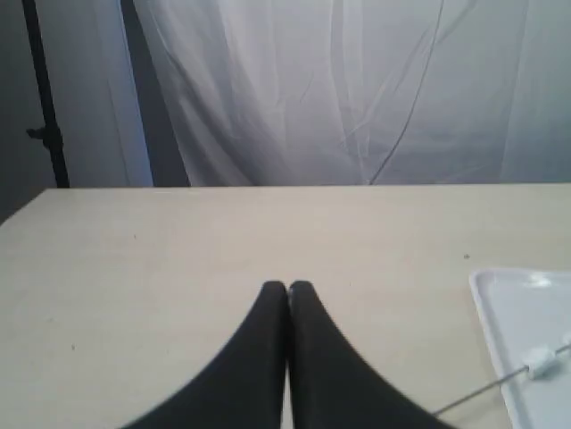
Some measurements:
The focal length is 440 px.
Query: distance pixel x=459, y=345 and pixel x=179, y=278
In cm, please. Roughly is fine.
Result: Roughly 29 cm.
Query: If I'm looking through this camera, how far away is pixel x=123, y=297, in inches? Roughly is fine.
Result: Roughly 18 in.
